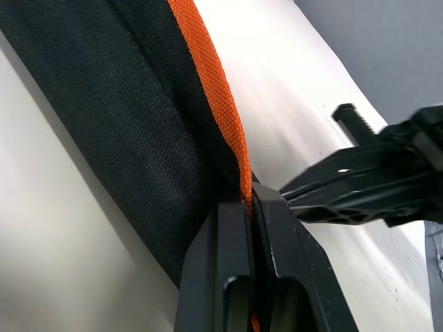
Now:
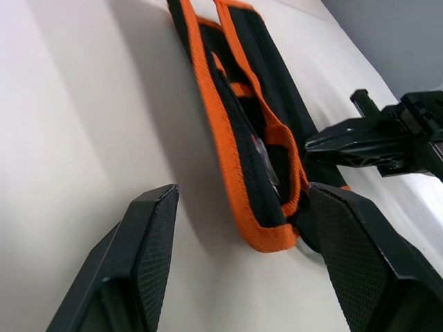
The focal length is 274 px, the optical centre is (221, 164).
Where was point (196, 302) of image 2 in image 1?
out of view
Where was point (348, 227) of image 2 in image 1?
on the gripper
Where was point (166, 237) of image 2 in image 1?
on the gripper
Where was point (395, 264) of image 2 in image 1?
on the gripper
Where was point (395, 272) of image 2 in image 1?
on the gripper
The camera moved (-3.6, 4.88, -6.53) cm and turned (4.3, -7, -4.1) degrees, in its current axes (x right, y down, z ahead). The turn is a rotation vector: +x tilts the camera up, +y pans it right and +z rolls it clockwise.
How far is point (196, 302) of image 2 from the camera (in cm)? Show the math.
Match in image 1: out of view, so can't triangulate
Estimated depth ~ 9.5 cm
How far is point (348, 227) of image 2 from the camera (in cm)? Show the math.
Match in image 1: it moves with the camera, so can't triangulate
Estimated depth ~ 7.1 cm
